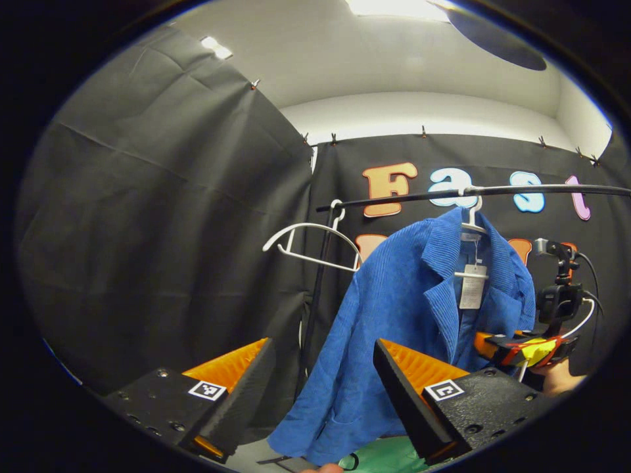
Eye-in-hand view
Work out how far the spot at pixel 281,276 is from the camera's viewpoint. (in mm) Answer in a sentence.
The camera is separated from the spot at pixel 281,276 by 898 mm.

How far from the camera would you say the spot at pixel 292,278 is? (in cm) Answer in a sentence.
The spot at pixel 292,278 appears at a camera distance of 96.8 cm.

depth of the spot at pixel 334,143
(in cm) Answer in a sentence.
The depth of the spot at pixel 334,143 is 119.8 cm.

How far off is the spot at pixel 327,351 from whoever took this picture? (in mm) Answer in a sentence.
Seen from the camera, the spot at pixel 327,351 lies at a depth of 233 mm.

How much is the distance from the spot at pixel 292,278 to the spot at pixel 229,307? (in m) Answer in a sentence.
The distance of the spot at pixel 292,278 from the spot at pixel 229,307 is about 0.383 m.

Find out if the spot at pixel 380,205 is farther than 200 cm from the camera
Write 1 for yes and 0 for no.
0

